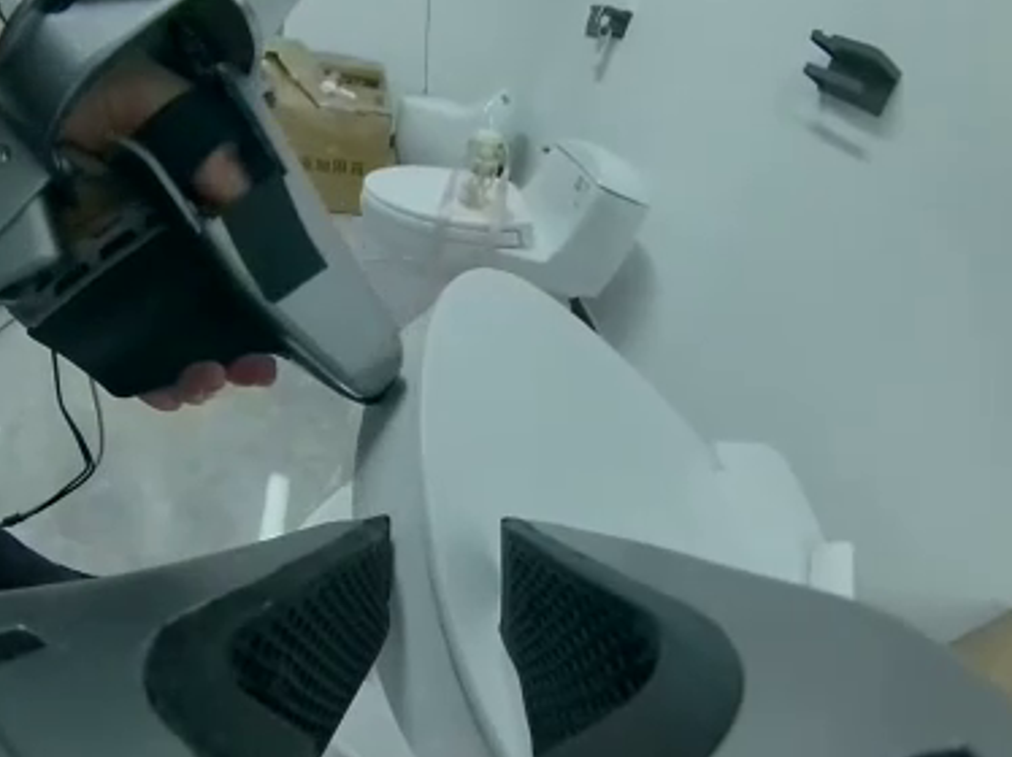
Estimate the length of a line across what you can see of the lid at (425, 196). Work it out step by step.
Actual size ≈ 42.9 cm
Endpoints: (366, 181), (528, 222)
Size in the image = √((528 − 366)² + (222 − 181)²) = 167 px
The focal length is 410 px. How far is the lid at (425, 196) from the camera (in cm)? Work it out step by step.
Distance = focal length × actual size ÷ size in the image = 410 × 42.9 ÷ 167 = 105.3 cm
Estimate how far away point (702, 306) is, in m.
0.935
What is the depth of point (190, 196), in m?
0.094
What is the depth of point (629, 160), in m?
1.287
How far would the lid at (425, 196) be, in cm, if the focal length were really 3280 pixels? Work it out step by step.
Distance = focal length × actual size ÷ size in the image = 3280 × 42.9 ÷ 167 = 842.6 cm
